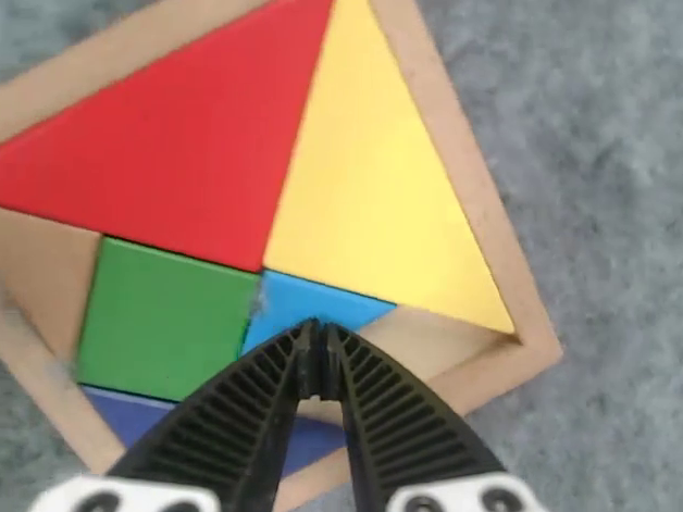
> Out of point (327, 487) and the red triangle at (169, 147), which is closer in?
The red triangle at (169, 147).
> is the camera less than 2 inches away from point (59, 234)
No.
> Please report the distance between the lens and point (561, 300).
Approx. 13.9 centimeters.
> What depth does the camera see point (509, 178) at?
Approx. 13.0 centimeters.
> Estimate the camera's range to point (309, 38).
Approx. 11.0 centimeters.
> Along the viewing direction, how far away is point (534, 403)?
Approx. 14.4 centimeters.
